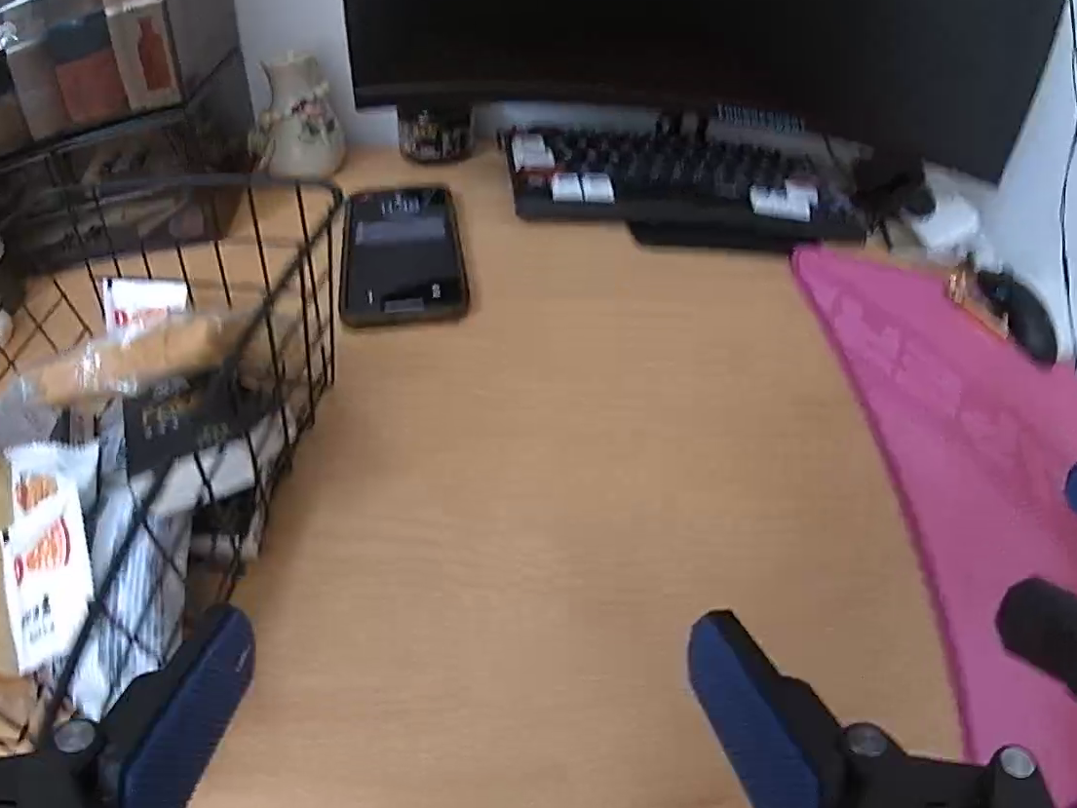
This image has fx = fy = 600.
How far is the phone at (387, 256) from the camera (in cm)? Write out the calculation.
Physical size ~ 8.1 cm
Edges: (340, 261), (463, 250)
Apparent size = sqrt((463 - 340)**2 + (261 - 250)**2) = 123 px
Distance = focal length * physical size / apparent size = 600 * 8.1 / 123 = 39.5 cm
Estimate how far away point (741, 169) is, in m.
0.43
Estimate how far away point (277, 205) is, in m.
0.44
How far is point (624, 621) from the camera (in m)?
0.24
